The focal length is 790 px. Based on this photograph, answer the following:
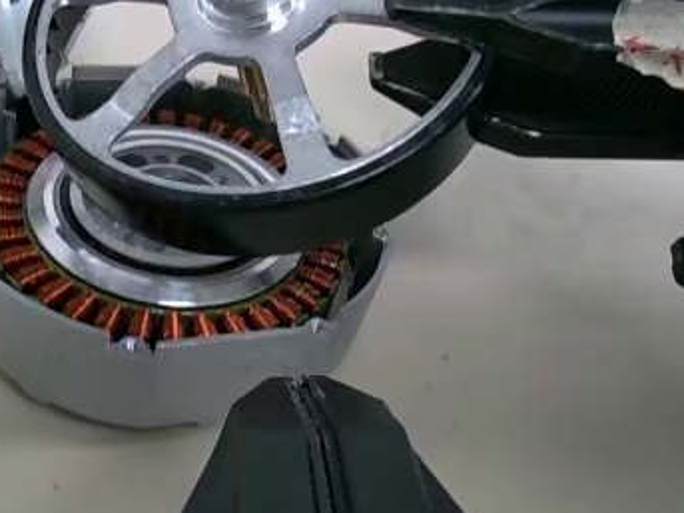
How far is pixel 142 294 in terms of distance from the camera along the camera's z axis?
0.14 meters

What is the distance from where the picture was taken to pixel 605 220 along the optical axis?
24.4 cm

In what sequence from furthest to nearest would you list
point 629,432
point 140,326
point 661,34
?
1. point 629,432
2. point 140,326
3. point 661,34

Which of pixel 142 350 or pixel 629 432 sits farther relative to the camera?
pixel 629 432

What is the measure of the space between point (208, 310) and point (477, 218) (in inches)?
4.28

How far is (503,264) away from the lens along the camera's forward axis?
21.5 cm

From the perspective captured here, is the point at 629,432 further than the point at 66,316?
Yes

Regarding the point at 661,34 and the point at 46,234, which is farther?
the point at 46,234

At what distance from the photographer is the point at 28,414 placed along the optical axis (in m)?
0.14

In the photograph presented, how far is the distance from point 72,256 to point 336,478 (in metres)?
0.09

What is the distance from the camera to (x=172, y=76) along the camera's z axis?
0.13m

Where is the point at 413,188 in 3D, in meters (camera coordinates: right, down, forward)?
(0.011, -0.010, 0.125)

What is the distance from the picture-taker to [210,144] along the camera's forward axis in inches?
6.06

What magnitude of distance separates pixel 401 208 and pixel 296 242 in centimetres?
1.7

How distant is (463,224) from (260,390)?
0.15m

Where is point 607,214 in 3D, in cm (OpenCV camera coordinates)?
(7.7, -1.2, 24.7)

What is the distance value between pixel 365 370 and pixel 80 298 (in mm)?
66

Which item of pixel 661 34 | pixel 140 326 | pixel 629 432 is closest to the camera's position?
pixel 661 34

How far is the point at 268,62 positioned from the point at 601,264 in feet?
0.43

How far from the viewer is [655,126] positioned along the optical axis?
0.421 feet

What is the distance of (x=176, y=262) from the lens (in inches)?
5.62

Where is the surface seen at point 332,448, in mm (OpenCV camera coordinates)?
(-1, 18, 74)

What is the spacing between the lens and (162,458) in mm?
141
